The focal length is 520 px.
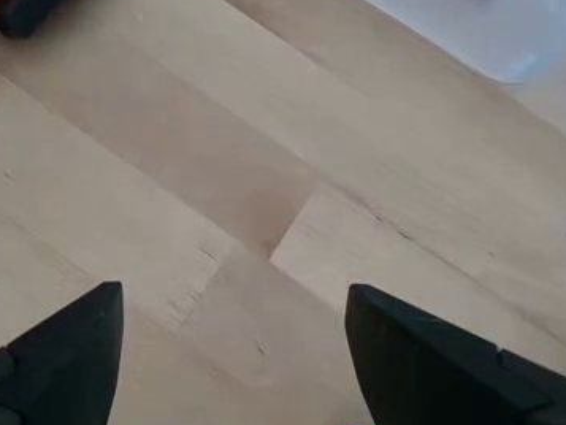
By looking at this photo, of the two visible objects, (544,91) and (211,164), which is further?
(544,91)

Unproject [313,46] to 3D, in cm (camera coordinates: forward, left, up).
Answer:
(25.1, -1.3, 7.9)

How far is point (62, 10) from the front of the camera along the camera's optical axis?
219 mm

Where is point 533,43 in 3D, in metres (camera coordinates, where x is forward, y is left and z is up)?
(0.289, -0.126, 0.086)

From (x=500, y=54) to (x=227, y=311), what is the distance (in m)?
0.19

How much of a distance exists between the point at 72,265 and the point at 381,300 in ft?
0.45

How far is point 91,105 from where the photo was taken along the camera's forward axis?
21.1 cm

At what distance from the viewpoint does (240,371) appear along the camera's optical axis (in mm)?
201

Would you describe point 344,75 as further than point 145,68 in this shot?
Yes

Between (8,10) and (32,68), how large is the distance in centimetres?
2.7

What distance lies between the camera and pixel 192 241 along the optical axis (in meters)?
0.21

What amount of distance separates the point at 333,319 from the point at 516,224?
101 millimetres

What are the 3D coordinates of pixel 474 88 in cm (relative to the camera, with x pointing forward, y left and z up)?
(27.1, -9.1, 6.1)

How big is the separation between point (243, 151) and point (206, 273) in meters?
0.06

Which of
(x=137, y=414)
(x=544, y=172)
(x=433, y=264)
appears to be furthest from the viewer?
(x=544, y=172)

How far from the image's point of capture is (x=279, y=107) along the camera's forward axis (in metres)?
0.24

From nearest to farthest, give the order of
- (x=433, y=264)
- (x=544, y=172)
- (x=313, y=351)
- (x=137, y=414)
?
(x=137, y=414) → (x=313, y=351) → (x=433, y=264) → (x=544, y=172)

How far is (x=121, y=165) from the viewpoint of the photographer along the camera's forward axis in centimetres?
20.8

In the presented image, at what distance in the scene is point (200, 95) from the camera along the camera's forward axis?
22.7 centimetres

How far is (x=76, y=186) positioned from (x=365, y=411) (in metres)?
0.15

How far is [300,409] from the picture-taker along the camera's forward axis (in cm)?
20.4

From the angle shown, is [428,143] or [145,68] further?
[428,143]

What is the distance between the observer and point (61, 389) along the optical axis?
0.211 feet
